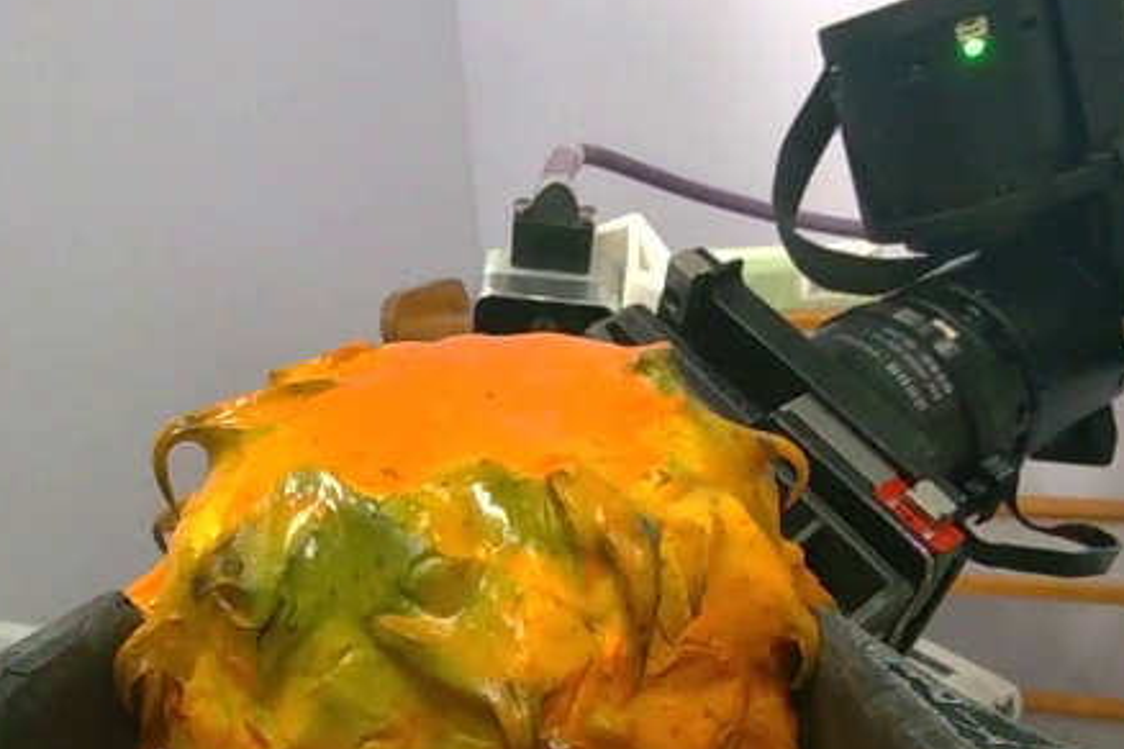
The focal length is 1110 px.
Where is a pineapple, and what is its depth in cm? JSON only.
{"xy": [473, 645], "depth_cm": 11.5}
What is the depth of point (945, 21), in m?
0.267
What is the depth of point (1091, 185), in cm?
26.7
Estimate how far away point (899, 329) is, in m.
0.271
